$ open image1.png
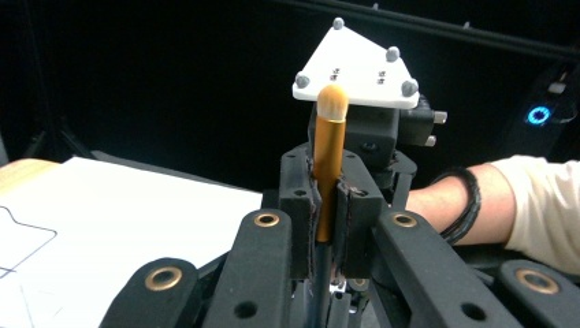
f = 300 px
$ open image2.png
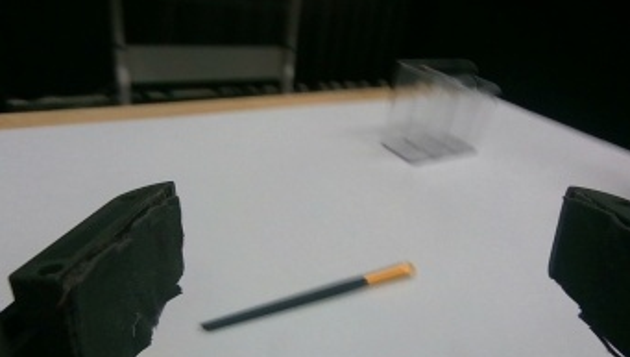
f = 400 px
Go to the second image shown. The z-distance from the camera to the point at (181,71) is 180 cm.
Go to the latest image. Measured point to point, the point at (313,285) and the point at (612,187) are 43 cm apart.
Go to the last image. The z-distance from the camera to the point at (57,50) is 175 cm.
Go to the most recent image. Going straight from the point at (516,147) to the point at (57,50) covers 189 cm.
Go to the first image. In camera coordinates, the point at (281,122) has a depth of 126 cm.
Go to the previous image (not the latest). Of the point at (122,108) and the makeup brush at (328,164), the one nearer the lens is the makeup brush at (328,164).
